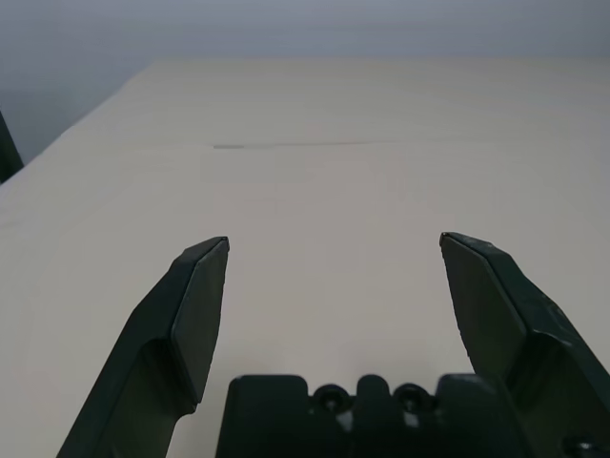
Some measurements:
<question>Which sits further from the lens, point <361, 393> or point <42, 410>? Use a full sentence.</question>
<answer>Of point <42, 410> and point <361, 393>, the camera is farther from point <42, 410>.</answer>
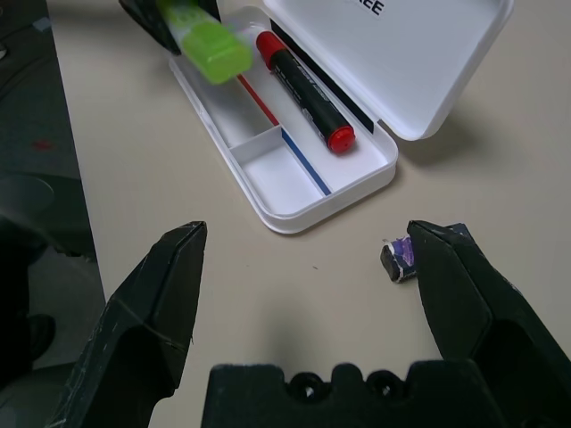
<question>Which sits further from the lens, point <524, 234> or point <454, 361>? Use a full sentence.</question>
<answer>Of point <454, 361> and point <524, 234>, the camera is farther from point <524, 234>.</answer>
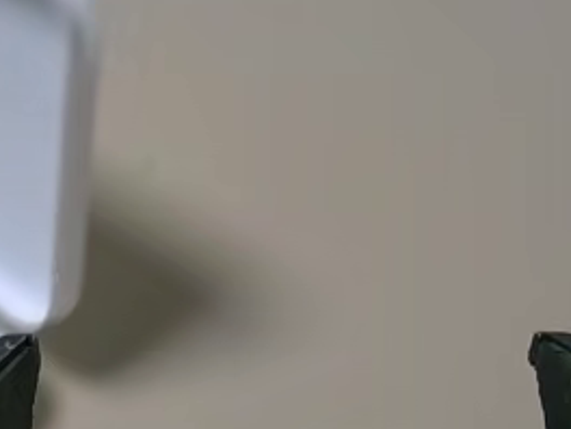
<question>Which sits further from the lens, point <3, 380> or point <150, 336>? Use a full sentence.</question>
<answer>Of point <150, 336> and point <3, 380>, the camera is farther from point <150, 336>.</answer>
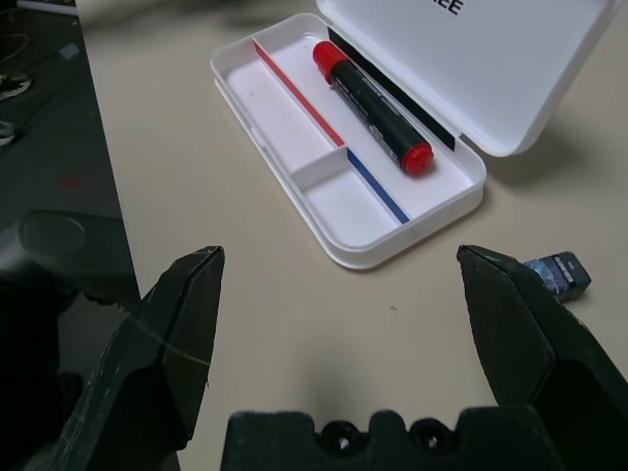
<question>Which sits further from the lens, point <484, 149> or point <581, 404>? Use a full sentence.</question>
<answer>Of point <581, 404> and point <484, 149>, the camera is farther from point <484, 149>.</answer>
